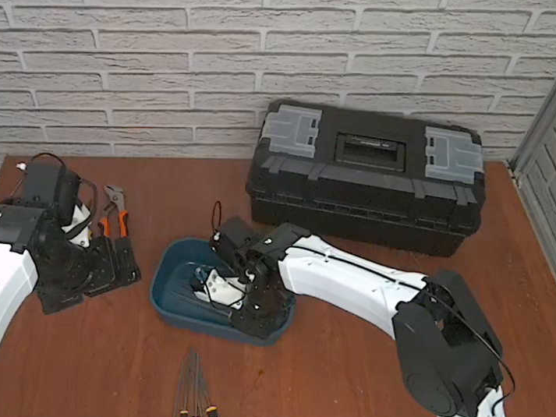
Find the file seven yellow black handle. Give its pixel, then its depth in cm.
(250, 323), 86.0 cm
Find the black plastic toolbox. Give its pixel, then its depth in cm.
(352, 176), 97.4 cm
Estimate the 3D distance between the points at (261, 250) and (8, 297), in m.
0.32
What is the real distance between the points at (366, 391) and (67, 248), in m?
0.54
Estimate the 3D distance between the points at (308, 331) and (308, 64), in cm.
50.7
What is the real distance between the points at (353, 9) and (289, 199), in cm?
35.4
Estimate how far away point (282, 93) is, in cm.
114.1
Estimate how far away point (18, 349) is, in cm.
95.3
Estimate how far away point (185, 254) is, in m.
1.01
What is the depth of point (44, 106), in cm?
116.7
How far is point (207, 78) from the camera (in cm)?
111.6
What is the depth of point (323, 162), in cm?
98.6
